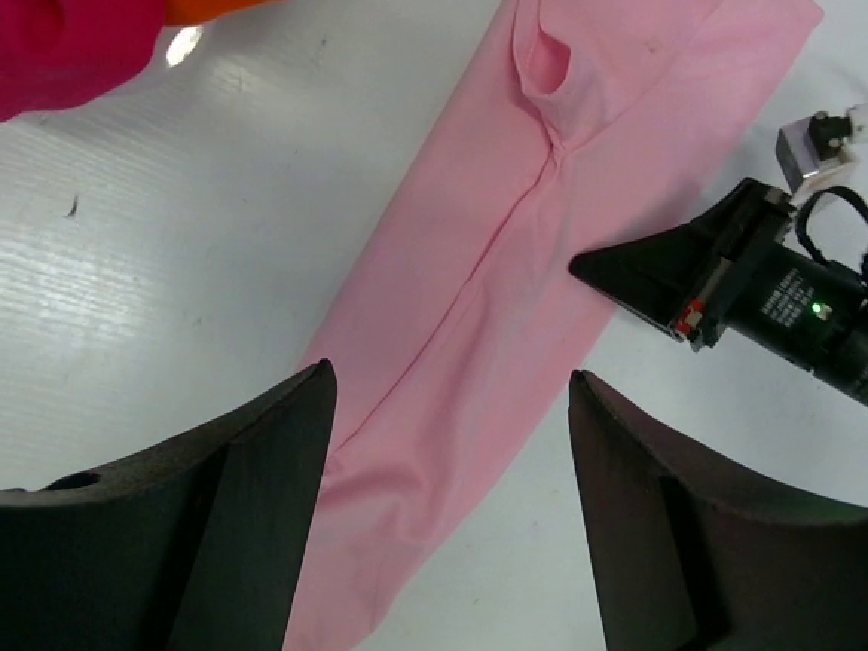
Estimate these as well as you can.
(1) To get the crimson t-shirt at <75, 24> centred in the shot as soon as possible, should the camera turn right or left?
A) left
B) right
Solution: A) left
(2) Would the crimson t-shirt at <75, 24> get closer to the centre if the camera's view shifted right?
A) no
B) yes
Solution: A) no
